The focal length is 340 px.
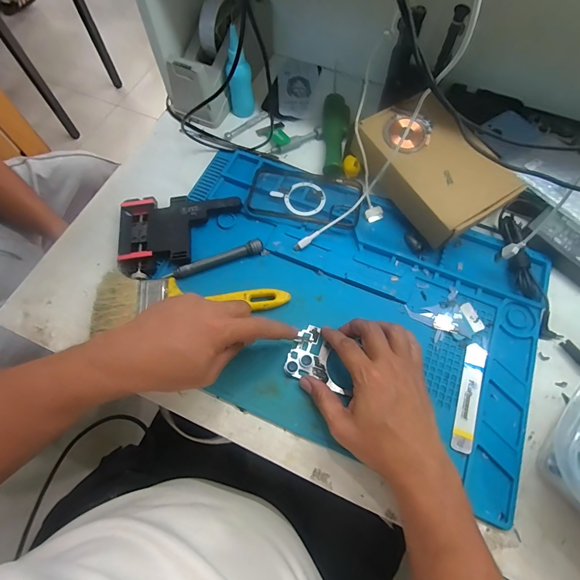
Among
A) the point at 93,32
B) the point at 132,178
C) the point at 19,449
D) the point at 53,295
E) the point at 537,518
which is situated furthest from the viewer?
the point at 93,32

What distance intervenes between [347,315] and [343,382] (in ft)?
0.257

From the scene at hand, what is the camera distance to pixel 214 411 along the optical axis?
0.368m

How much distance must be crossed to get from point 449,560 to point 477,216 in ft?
1.111

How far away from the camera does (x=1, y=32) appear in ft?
3.538

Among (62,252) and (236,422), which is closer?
(236,422)

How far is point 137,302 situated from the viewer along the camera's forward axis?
1.276ft

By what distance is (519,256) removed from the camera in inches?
16.52

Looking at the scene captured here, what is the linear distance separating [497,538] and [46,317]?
53.7 cm

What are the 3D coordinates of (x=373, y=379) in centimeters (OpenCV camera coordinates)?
(7.7, 8.2, 31.2)

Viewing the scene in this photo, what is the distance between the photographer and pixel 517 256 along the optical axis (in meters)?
0.420

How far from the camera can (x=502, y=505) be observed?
0.332 metres

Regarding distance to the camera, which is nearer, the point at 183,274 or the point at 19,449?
the point at 19,449

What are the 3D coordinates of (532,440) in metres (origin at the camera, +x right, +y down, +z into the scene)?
(0.256, 0.159, 0.359)

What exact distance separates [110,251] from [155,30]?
0.981 ft

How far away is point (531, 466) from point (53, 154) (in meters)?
0.972

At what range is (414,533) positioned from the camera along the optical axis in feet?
0.915

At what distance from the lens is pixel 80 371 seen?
0.284m

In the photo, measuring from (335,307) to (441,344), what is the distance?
0.130 meters

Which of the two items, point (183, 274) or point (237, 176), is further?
point (237, 176)

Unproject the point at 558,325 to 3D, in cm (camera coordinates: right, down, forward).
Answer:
(33.0, 4.4, 41.8)

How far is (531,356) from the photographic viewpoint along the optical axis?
0.391 metres

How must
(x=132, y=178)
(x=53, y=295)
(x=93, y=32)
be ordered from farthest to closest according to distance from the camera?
(x=93, y=32) → (x=132, y=178) → (x=53, y=295)
